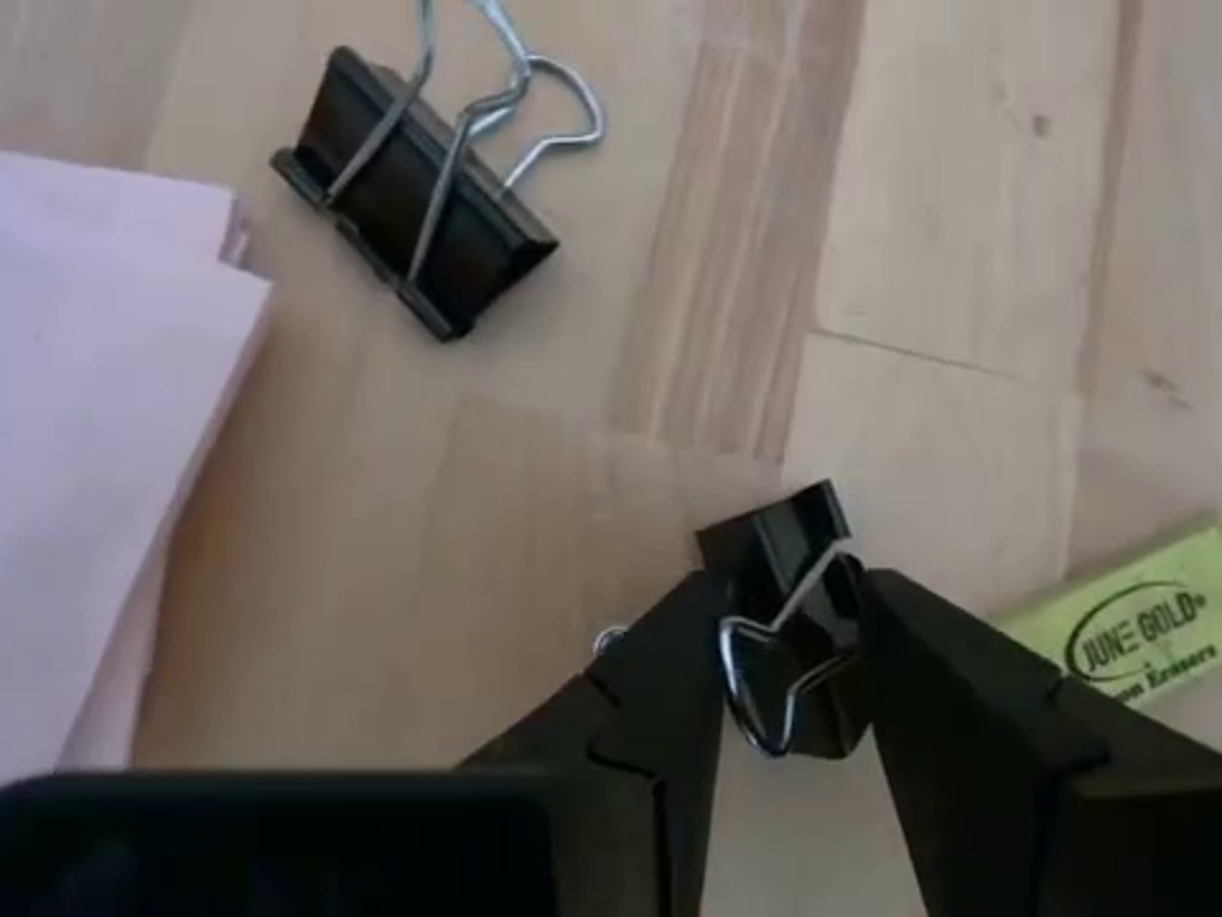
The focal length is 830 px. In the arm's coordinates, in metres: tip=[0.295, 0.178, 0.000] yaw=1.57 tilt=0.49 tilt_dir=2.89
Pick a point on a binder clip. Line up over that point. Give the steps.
Binder clip: at (385, 169)
Spot straight below the gripper: (782, 600)
Error right in the picture ≈ -0.055 m
Error up in the picture ≈ 0.057 m
Picture right, in the arm's axes = (cos(yaw), sin(yaw)) = (cos(1.57), sin(1.57)) = (0.001, 1.000)
Picture up, in the arm's axes = (-sin(yaw), cos(yaw)) = (-1.000, 0.001)
Move = error right × picture right + error up × picture up = -0.055 × (0.001, 1.000) + 0.057 × (-1.000, 0.001) = (-0.057, -0.055) m
Target = tip + move = (0.295, 0.178) + (-0.057, -0.055) = (0.238, 0.123) m
Distance to move = √((-0.057)² + (-0.055)²) = 0.079 m
Already lined up (within 0.02 m)? 0.079 ≥ 0.02, so no
